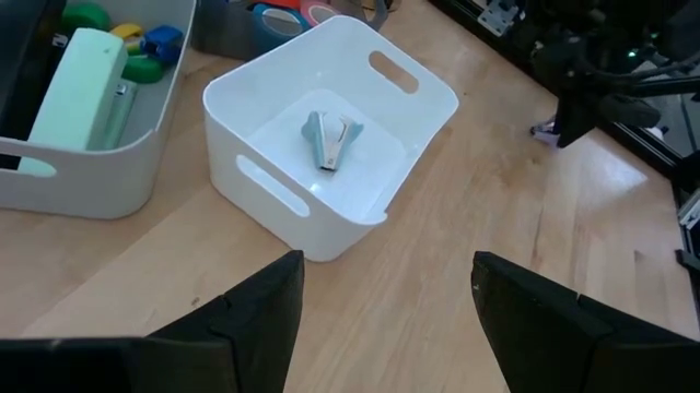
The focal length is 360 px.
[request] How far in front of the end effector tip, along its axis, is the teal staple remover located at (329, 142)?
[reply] Projected onto the approach axis, the distance from the fingertips to the teal staple remover located at (329, 142) comes to 215 mm.
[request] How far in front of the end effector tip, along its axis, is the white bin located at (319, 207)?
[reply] Projected onto the approach axis, the distance from the fingertips to the white bin located at (319, 207) comes to 98 mm.
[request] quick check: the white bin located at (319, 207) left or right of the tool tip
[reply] To line up with the white bin located at (319, 207), the gripper must shift left.
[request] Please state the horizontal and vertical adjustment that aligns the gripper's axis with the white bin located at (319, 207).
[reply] The alignment correction needed for the white bin located at (319, 207) in gripper coordinates is 30 mm left and 20 mm down.
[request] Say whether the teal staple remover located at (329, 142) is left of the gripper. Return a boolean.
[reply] true
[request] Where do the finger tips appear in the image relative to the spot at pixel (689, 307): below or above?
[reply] In the image, the finger tips are above the spot at pixel (689, 307).
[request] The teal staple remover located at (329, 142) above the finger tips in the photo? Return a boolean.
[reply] True.
